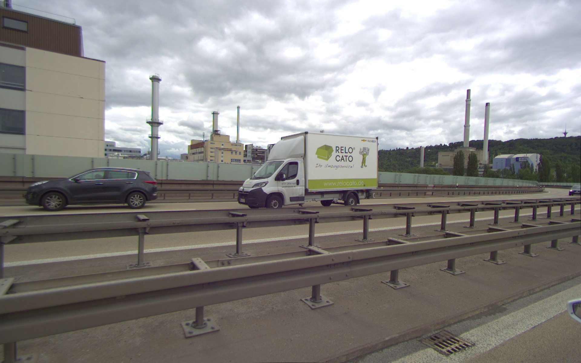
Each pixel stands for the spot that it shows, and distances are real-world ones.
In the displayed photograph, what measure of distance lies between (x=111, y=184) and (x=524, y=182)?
2637 inches

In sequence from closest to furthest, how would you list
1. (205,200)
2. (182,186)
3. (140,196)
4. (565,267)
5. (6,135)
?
(565,267)
(140,196)
(182,186)
(205,200)
(6,135)

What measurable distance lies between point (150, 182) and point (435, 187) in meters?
27.0

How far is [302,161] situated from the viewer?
12.5 m

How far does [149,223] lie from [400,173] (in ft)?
91.9

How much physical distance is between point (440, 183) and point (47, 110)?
41.6 metres

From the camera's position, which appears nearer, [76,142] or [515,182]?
[76,142]

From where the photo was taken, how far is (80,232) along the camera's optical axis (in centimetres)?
375

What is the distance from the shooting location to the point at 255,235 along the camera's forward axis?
635 cm

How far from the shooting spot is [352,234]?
625 cm

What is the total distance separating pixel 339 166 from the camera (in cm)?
1332

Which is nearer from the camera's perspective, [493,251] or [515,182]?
[493,251]

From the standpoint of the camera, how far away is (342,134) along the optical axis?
13317 mm

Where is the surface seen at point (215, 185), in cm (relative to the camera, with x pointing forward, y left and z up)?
(1735, 450, -13)

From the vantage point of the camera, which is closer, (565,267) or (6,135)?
(565,267)

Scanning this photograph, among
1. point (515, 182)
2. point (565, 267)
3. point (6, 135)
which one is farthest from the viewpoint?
point (515, 182)

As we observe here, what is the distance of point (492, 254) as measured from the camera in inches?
216

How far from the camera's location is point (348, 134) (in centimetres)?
1347

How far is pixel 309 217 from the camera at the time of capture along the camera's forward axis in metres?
5.23

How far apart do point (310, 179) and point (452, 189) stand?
28.6 m

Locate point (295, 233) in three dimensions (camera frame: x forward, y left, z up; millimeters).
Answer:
(6549, -53, -1064)

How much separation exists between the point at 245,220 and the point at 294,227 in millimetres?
3140

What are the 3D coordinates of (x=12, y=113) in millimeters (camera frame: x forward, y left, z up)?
(30777, 28945, 6979)
